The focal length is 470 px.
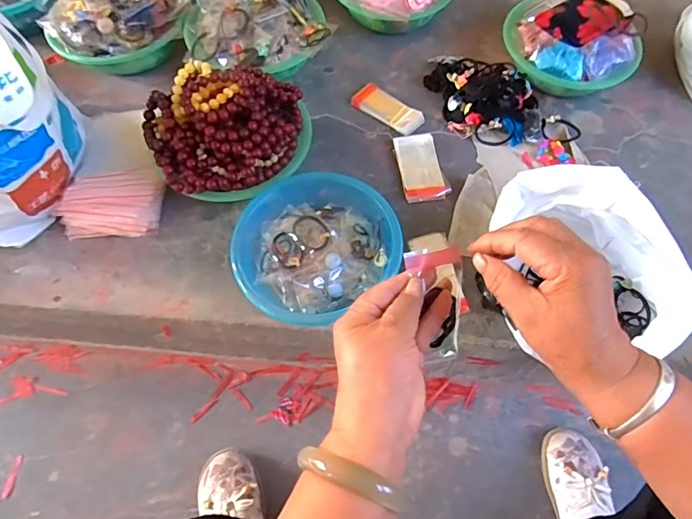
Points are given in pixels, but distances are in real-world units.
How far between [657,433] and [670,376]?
35 millimetres

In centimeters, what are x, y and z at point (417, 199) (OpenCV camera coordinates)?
(11.6, -9.7, 74.2)

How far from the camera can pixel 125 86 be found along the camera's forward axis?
2.946 ft

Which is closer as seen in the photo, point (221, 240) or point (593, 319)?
point (593, 319)

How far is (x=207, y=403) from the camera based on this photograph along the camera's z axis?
0.810m

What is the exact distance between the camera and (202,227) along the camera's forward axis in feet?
2.438

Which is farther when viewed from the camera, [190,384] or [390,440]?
[190,384]

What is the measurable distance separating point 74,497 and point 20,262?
1.200 feet

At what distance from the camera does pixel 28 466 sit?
78.4 centimetres

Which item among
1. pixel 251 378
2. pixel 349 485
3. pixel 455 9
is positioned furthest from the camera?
pixel 455 9

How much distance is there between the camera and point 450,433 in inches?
30.02

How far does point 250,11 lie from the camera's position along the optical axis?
81.5cm

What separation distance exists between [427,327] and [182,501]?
23.44 inches

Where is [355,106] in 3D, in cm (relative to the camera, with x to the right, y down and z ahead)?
(1.9, -27.3, 84.1)

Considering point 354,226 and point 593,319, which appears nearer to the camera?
point 593,319

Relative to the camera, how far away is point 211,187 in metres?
0.671

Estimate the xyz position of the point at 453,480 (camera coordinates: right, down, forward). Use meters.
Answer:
(0.172, 0.351, 0.732)

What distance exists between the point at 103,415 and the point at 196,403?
14.9 cm

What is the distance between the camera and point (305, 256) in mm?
650

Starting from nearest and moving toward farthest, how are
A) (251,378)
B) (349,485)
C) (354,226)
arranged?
(349,485) < (354,226) < (251,378)

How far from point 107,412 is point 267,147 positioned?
519mm

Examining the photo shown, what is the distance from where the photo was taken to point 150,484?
2.494 feet

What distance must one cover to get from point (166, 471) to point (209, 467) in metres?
0.088
